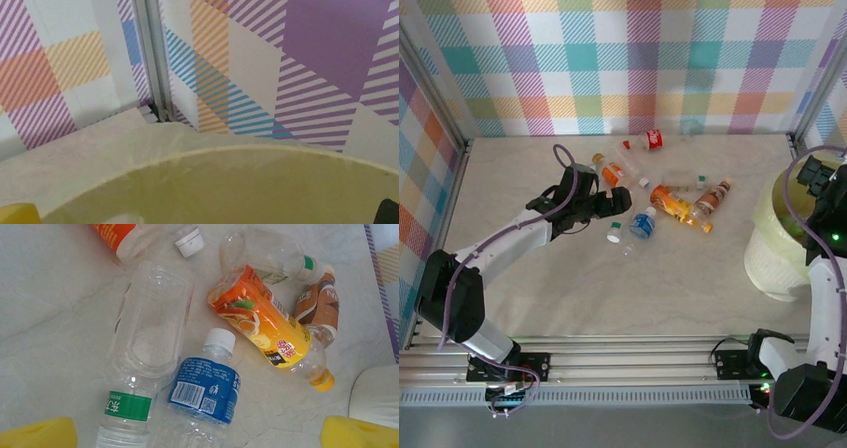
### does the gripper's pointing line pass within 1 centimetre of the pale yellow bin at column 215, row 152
no

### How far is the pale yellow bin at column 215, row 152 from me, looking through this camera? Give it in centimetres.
16.3

